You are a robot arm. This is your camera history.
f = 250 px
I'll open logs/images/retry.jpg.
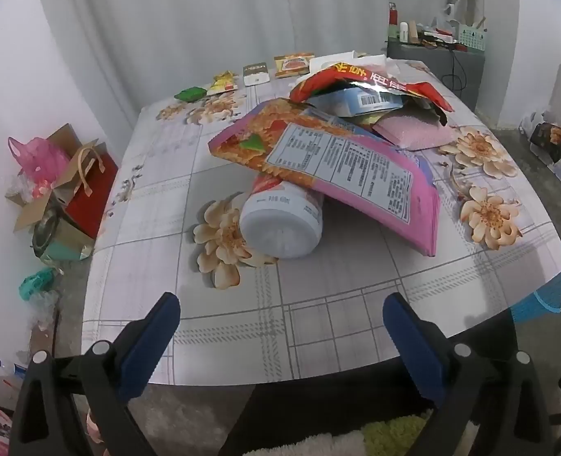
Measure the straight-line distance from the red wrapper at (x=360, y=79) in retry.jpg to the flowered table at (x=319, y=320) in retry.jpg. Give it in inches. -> 9.2
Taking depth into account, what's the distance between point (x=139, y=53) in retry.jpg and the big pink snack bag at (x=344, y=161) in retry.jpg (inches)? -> 46.8
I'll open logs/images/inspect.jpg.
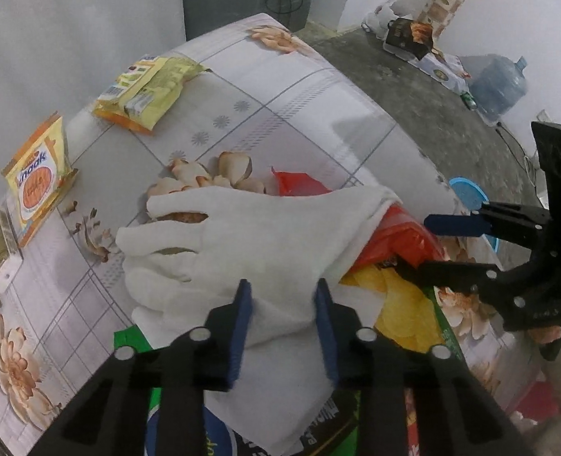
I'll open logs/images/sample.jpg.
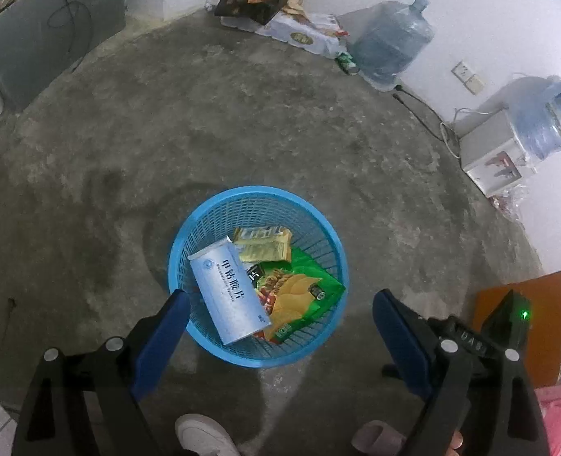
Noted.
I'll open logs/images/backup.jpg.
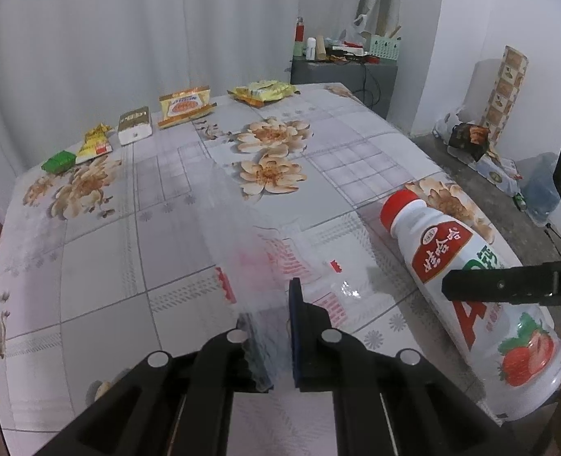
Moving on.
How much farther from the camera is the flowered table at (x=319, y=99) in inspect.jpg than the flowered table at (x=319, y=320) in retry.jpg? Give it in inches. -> 1.3
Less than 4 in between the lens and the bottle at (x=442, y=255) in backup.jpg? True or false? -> False.
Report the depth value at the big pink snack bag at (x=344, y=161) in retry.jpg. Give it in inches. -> 7.5
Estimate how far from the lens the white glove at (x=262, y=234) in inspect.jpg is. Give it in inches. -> 5.6
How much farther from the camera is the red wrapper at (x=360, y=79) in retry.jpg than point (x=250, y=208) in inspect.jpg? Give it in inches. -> 2.6
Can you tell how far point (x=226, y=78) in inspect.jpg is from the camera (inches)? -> 8.3
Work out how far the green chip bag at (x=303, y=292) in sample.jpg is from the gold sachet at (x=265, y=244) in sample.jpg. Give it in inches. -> 3.7
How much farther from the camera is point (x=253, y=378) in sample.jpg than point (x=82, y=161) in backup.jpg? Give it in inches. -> 7.2
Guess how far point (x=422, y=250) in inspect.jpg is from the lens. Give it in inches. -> 5.7
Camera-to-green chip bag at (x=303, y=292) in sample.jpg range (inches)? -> 13.7
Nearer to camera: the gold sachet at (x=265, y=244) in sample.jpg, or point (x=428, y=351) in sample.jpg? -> point (x=428, y=351) in sample.jpg
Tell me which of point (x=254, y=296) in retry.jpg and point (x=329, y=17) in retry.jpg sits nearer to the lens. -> point (x=254, y=296) in retry.jpg
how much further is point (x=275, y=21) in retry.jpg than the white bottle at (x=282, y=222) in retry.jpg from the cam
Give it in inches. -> 24.6
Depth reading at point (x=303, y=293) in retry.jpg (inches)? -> 7.8
